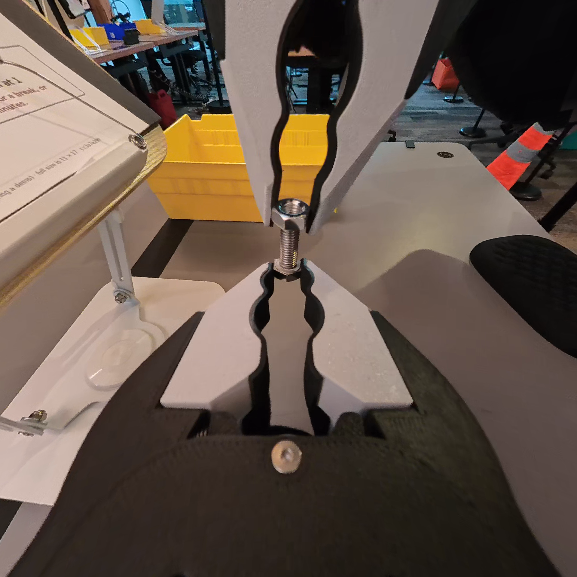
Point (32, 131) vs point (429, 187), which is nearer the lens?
Of point (32, 131) and point (429, 187), nearest the camera position is point (32, 131).
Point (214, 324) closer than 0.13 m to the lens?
Yep
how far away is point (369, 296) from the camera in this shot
Measured from the camera, point (369, 296) is 0.306 m away.
